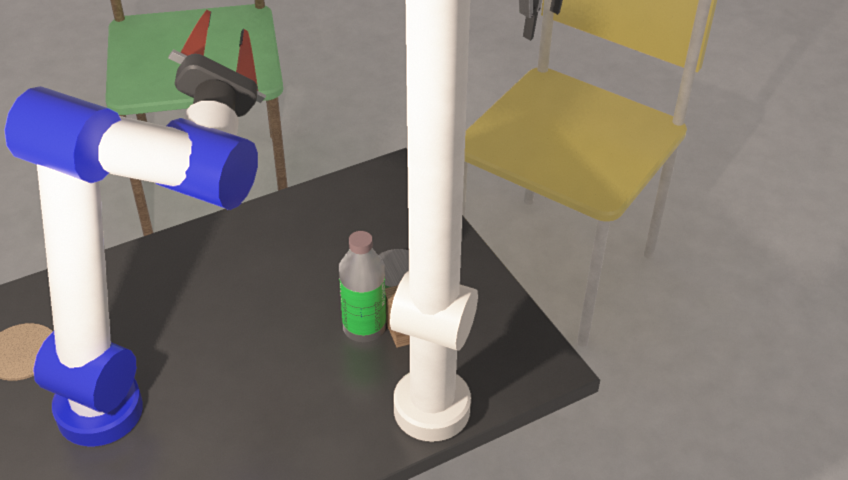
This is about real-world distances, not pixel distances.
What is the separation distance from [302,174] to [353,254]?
1.793 metres

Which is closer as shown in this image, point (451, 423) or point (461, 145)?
point (461, 145)

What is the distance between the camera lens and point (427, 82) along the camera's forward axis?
98.1cm

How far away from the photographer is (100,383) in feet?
4.188

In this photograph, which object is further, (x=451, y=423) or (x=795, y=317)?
(x=795, y=317)

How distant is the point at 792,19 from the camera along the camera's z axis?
376.5cm

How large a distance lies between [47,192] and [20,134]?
72 millimetres

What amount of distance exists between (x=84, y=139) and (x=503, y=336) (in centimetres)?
64.4

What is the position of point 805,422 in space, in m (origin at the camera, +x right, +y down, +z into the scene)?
(0.903, 0.432, 2.520)

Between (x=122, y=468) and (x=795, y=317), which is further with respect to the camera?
(x=795, y=317)

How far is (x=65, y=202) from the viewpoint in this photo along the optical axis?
115.4cm

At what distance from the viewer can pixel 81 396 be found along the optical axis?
1.281 meters

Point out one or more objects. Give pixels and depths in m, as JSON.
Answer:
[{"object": "bottle", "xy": [362, 290], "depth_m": 1.400}]

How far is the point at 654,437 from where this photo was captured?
2.485 meters

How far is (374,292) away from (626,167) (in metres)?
1.211

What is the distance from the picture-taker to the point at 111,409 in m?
1.318

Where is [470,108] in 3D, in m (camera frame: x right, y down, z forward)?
(0.148, -0.417, 3.378)

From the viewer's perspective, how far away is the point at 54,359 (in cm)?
128.6
